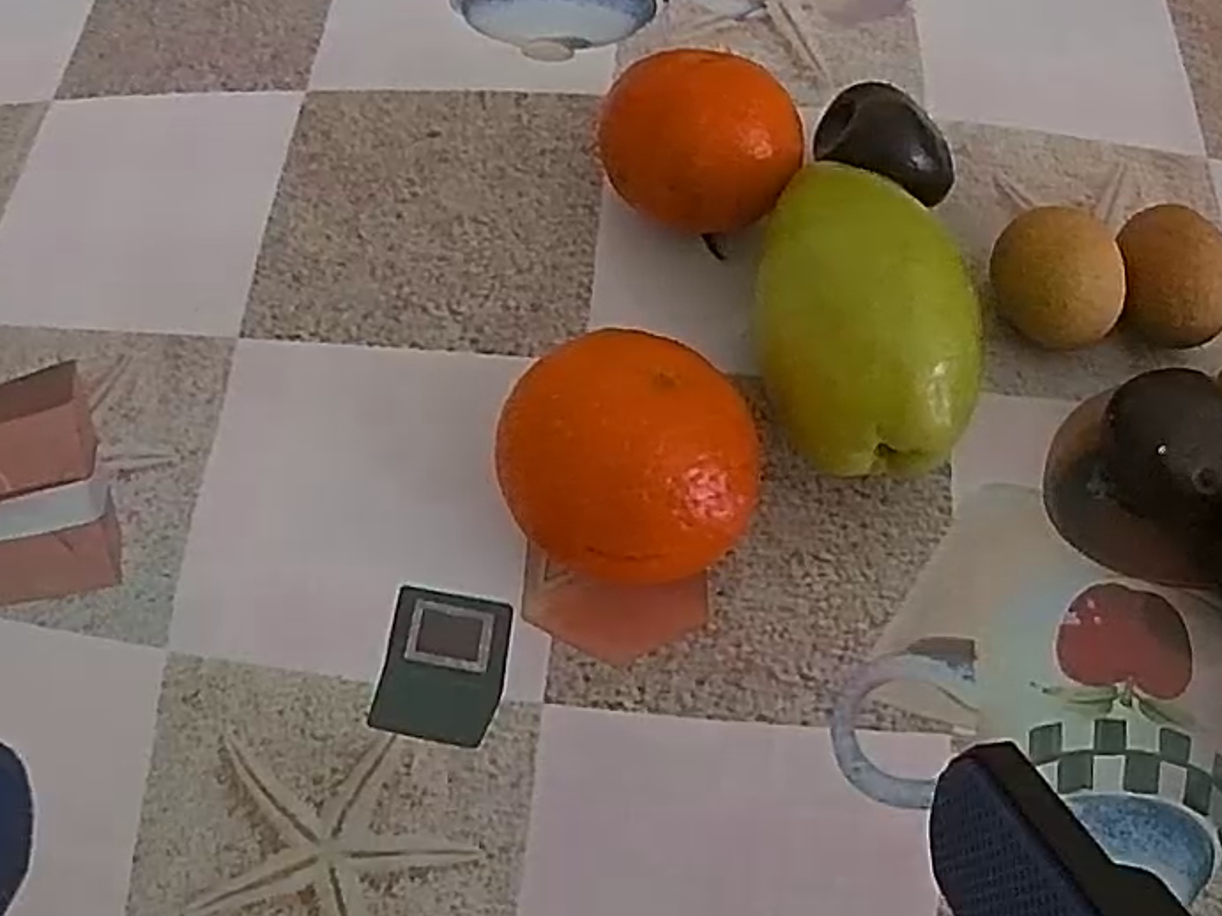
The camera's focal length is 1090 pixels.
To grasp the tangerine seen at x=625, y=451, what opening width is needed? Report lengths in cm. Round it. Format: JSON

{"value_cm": 4}

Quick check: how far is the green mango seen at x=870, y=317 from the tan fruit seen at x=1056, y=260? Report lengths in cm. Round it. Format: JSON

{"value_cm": 5}

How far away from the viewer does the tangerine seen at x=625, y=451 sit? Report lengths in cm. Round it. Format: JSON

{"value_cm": 15}

